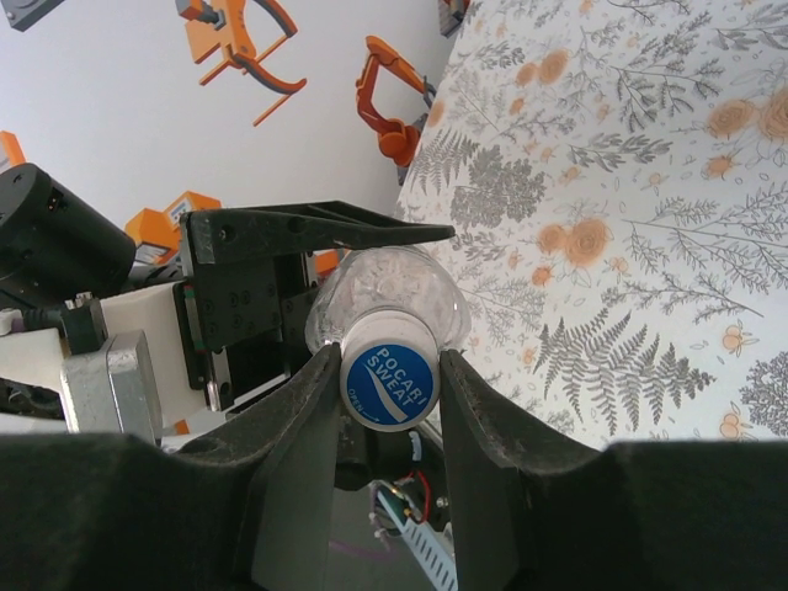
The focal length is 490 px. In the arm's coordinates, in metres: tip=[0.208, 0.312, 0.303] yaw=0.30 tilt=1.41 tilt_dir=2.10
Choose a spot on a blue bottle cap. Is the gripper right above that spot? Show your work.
Blue bottle cap: pixel (390, 384)
Spot straight below the gripper: (390, 355)
Offset right in the image ≈ 0.005 m
Offset up in the image ≈ -0.010 m
Image right, in the arm's axes = (cos(yaw), sin(yaw)) = (cos(0.30), sin(0.30)) = (0.955, 0.296)
Image up, in the arm's axes = (-sin(yaw), cos(yaw)) = (-0.296, 0.955)
Move = offset right × image right + offset up × image up = 0.005 × (0.955, 0.296) + (-0.010) × (-0.296, 0.955) = (0.008, -0.008) m
Goal = tip + move = (0.208, 0.312) + (0.008, -0.008) = (0.216, 0.304) m
Length of the move = √(0.008² + (-0.008)²) = 0.011 m
Lined up (within 0.02 m)? 0.011 < 0.02, so yes
